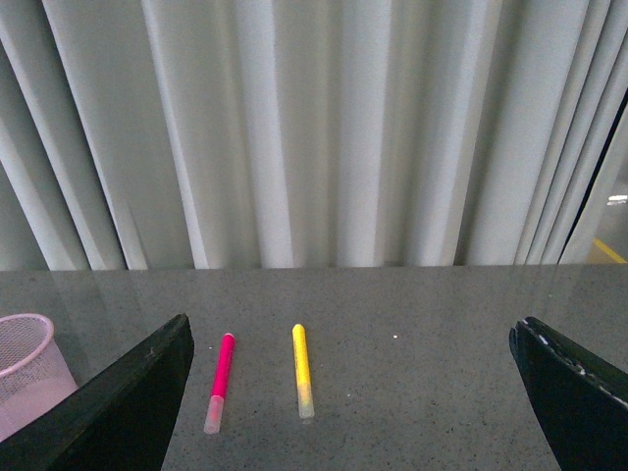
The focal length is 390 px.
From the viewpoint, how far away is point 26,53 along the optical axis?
18.73 inches

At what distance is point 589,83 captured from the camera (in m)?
0.498

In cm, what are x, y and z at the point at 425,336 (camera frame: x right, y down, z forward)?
(14.5, 12.6, 51.2)

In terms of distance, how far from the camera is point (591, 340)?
0.500 meters

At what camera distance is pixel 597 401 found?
0.236 feet

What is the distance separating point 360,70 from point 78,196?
0.452 m

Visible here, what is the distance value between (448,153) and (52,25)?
0.530 m

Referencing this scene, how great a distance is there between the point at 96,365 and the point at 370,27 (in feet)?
1.782

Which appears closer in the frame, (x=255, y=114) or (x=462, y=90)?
(x=462, y=90)

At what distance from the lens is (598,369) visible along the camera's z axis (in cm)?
7.5

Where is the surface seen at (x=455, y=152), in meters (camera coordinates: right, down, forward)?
(0.200, -0.124, 0.553)

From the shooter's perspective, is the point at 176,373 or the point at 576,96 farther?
the point at 576,96

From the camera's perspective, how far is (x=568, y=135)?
0.539 metres

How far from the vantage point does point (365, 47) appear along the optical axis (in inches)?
19.84

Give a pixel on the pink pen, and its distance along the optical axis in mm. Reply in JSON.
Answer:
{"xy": [221, 377], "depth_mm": 442}

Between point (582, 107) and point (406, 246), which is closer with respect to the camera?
point (582, 107)

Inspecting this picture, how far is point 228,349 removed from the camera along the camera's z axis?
1.579 feet

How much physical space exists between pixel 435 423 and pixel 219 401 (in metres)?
0.227
